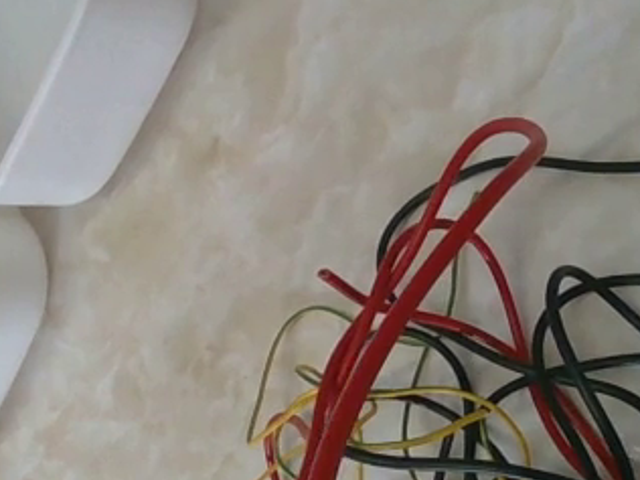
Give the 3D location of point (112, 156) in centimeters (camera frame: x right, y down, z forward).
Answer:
(-9.2, -3.7, 35.3)

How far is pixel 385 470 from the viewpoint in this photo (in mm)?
271

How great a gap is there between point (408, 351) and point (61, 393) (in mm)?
201

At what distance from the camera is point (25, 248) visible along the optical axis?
15.19 inches

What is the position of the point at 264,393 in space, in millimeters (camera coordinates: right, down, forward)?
(-22, 60, 308)

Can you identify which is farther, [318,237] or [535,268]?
[318,237]

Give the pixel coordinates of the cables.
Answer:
[562,385]

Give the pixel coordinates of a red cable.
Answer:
(456,237)

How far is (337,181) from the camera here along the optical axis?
293 millimetres

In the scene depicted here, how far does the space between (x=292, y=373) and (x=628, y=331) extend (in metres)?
0.12

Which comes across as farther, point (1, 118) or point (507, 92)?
point (1, 118)

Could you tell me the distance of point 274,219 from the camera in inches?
12.23

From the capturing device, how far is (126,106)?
336 mm

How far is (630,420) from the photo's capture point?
0.735ft

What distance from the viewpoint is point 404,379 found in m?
0.27

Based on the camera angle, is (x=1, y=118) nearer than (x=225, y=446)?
No

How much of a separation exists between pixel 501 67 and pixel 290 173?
91 millimetres

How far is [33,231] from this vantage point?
400mm

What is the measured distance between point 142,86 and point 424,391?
0.18 meters
